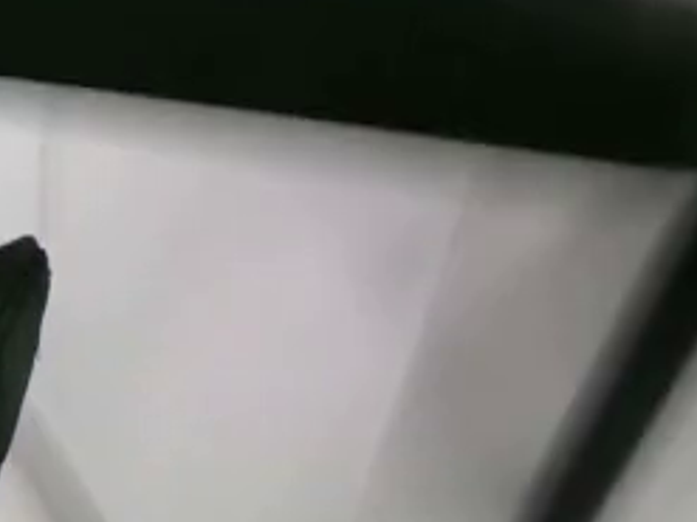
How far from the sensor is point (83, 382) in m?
0.70

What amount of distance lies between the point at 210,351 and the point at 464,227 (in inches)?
8.87

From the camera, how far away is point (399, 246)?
0.36 m

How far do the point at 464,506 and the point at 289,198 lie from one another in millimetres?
153

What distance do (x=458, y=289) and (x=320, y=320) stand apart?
9.4cm

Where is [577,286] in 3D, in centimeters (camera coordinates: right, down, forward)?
(7.1, 0.8, 29.0)

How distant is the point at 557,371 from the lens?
304mm

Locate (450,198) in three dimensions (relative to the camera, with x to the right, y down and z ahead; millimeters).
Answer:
(35, -22, 331)

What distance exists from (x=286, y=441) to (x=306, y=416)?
0.03 m

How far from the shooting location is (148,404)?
0.60 metres

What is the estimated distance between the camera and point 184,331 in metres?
0.53

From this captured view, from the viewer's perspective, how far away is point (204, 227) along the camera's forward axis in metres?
0.48

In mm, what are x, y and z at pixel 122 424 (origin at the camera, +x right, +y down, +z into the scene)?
(-159, 115, 647)

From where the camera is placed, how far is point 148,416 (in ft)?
1.99

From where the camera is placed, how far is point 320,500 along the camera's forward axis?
1.455ft

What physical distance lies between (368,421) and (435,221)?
10.6 centimetres

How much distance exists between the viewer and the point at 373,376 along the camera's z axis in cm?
38.9
